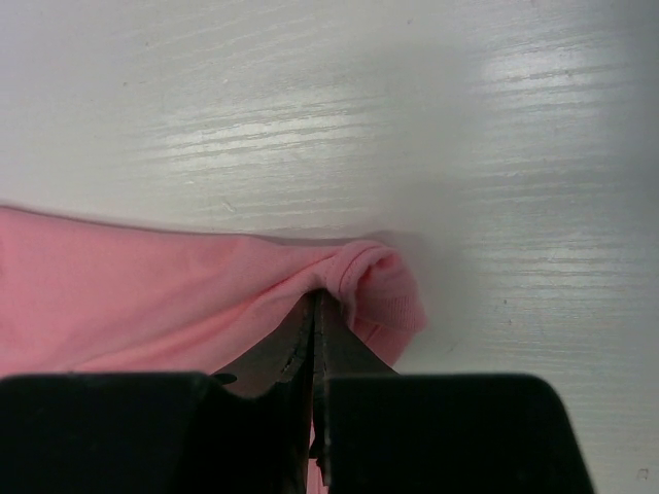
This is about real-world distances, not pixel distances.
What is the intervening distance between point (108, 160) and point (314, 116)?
8.2 cm

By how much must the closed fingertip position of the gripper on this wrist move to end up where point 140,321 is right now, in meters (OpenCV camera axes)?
(-0.074, 0.011, 0.019)

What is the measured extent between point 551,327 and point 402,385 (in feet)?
0.406

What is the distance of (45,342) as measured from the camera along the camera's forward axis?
0.610 feet

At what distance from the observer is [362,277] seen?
139 millimetres

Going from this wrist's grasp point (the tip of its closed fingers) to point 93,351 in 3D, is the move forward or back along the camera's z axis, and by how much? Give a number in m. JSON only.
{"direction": "forward", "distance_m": 0.031}

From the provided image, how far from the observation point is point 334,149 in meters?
0.133

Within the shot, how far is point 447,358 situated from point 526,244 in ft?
0.162

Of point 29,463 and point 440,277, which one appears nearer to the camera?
point 29,463

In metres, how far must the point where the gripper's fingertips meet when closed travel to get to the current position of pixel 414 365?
0.043

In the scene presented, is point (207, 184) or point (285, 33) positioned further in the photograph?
point (207, 184)

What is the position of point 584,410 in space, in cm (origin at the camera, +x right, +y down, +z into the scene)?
(9.0, 5.7, 14.3)

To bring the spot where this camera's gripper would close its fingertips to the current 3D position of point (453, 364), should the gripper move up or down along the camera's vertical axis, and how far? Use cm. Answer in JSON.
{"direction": "down", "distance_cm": 2.3}

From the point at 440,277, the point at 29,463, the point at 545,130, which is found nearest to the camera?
the point at 29,463

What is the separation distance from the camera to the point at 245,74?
132mm

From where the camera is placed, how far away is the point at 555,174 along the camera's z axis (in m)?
0.121

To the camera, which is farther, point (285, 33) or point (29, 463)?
point (285, 33)

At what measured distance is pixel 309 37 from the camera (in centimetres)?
12.4

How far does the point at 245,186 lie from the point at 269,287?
0.038m

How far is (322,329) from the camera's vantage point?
0.106 meters

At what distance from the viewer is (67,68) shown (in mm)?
144

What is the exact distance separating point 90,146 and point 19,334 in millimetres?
103

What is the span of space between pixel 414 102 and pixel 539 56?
0.117 feet

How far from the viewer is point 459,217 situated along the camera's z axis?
13.1 cm

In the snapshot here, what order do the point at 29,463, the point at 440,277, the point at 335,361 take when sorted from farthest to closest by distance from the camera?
the point at 440,277, the point at 335,361, the point at 29,463

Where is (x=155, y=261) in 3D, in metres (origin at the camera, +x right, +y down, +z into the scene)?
(-0.069, 0.005, 0.159)

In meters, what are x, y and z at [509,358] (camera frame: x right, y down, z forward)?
(0.063, 0.038, 0.143)
